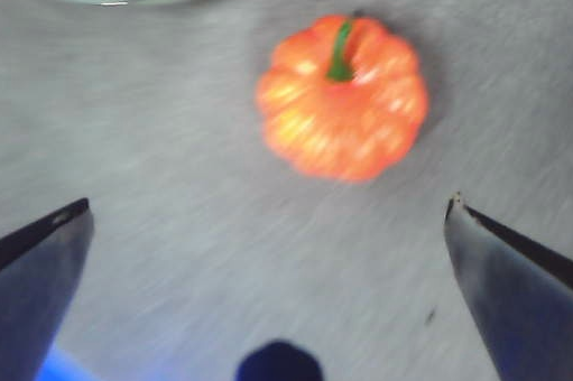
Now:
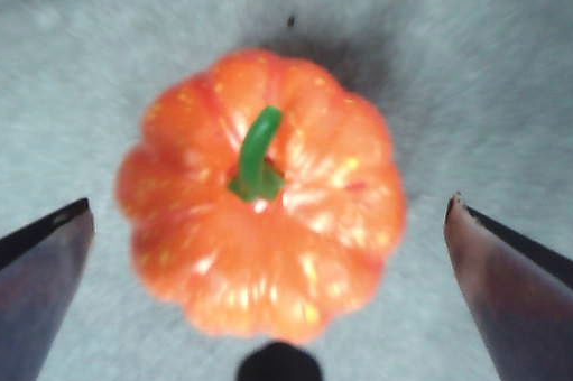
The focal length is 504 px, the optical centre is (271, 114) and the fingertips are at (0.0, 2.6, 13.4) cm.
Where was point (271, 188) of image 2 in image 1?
[346, 75]
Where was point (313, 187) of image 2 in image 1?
[369, 76]
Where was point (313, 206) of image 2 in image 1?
[369, 86]
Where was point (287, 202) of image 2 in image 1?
[355, 86]
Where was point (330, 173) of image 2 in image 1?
[379, 68]
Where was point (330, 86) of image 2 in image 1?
[380, 27]
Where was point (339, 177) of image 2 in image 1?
[384, 70]
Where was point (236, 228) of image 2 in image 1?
[326, 100]
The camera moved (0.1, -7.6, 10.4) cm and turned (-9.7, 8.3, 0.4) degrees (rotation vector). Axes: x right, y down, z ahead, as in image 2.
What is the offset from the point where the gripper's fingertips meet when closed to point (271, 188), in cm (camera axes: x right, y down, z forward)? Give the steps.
Same point in image 1: (346, 75)
Lens distortion: small
Without the rotation = (346, 75) rotated by (9.7, -8.3, -0.4) degrees = (273, -12)
Parallax in y = -12 - 188 = -200 px
Pixels from centre = -12 - 114 = -126 px
Depth = (focal length * move down - pixels from centre * move ahead) / parallax = (504 * (-7.6) - (-126) * 10.4) / (-200) = (-3830.4 - (-1310.4)) / (-200) = -2520 / (-200) = 12.6 cm
Right of the camera = (x - centre x) * depth / focal length = (271 - 271) * 12.6 / 504 = 0.0 cm
Down from the camera = (y - centre y) * depth / focal length = (188 - 114) * 12.6 / 504 = 1.8 cm
From the fingertips = (right, down, depth) - fingertips = (0.0, 1.8, 12.6) - (0.0, 2.6, 13.4) = (0.0, -0.8, -0.8) cm
Between the fingers? yes
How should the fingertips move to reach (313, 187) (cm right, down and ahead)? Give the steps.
Same point in image 1: (369, 76)
Lens distortion: small
Without the rotation = (369, 76) rotated by (9.7, -8.3, -0.4) degrees = (296, -11)
Parallax in y = -11 - 187 = -198 px
Pixels from centre = -11 - 114 = -125 px
Depth = (focal length * move down - pixels from centre * move ahead) / parallax = (504 * (-7.6) - (-125) * 10.4) / (-198) = (-3830.4 - (-1300)) / (-198) = -2530.4 / (-198) = 12.8 cm
Right of the camera = (x - centre x) * depth / focal length = (313 - 271) * 12.8 / 504 = 1.1 cm
Down from the camera = (y - centre y) * depth / focal length = (187 - 114) * 12.8 / 504 = 1.9 cm
From the fingertips = (right, down, depth) - fingertips = (1.1, 1.9, 12.8) - (0.0, 2.6, 13.4) = (1.1, -0.7, -0.6) cm
Between the fingers? yes
